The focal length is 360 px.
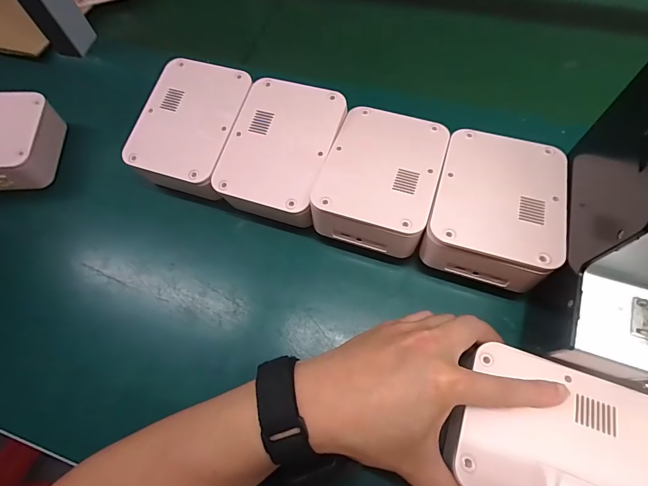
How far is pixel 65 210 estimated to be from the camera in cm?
41.4

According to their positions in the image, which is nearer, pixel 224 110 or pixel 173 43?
pixel 224 110

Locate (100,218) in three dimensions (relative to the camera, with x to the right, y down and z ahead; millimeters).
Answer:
(-230, -25, 376)

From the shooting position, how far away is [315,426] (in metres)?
0.211

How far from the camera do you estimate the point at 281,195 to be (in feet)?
1.050

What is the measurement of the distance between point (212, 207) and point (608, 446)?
1.201 feet

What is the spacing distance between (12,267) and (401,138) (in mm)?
476

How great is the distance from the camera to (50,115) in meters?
0.401

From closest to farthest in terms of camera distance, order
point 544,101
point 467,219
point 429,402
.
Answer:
point 429,402
point 467,219
point 544,101

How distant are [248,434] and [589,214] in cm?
29.1

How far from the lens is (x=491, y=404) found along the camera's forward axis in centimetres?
22.5

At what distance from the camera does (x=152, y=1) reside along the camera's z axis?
0.514 metres

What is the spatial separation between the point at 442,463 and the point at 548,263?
154 millimetres

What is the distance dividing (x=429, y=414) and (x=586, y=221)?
0.190 m

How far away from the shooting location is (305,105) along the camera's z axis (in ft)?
1.122

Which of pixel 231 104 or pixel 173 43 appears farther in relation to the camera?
pixel 173 43

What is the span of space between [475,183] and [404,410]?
18.8cm

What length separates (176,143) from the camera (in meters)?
0.345

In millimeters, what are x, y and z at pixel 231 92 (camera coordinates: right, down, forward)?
(-90, -147, 356)

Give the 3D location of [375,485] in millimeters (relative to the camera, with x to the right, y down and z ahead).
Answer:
(38, 181, 272)

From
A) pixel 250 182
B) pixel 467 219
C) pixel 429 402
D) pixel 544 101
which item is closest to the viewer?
pixel 429 402

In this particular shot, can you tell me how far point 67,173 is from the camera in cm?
41.4

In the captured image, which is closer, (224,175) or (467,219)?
(467,219)
